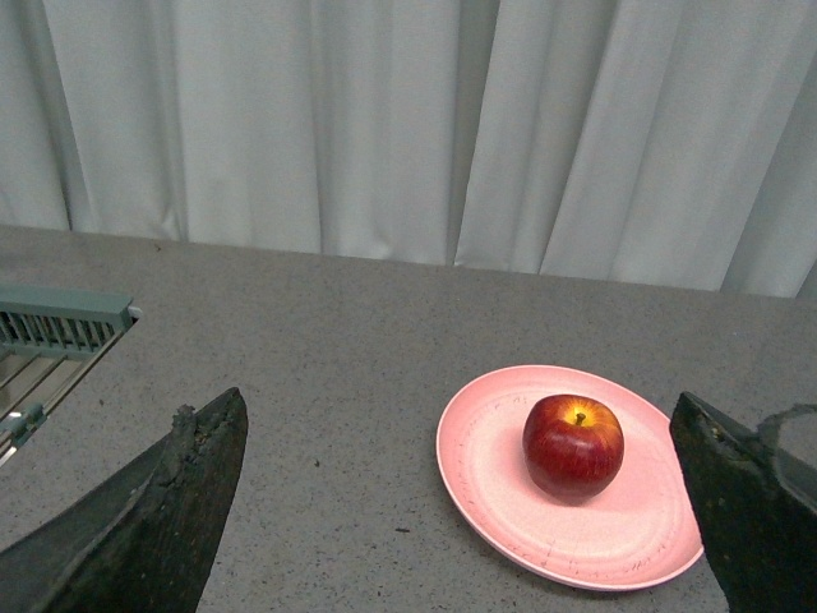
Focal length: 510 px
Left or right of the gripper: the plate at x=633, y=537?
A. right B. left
A
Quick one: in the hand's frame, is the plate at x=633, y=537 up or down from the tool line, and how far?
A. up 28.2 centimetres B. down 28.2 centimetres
B
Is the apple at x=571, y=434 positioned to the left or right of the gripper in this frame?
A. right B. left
A
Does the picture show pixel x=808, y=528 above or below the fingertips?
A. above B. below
B
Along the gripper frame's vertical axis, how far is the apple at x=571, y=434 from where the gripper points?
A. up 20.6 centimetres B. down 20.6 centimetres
B
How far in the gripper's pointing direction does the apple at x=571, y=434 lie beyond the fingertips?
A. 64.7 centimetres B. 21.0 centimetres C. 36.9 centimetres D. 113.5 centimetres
B
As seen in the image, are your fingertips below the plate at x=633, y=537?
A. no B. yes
A
